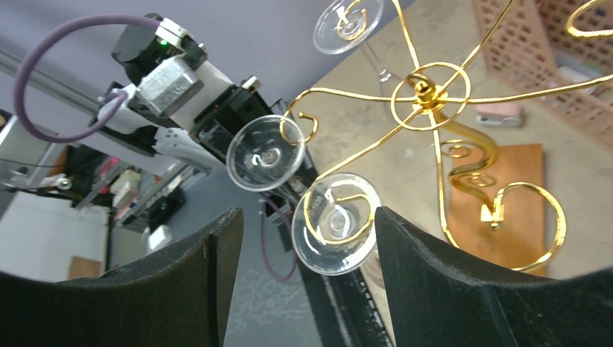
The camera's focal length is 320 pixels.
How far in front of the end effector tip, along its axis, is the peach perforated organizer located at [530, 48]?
0.304 m.
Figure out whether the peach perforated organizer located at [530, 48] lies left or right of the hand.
Right.
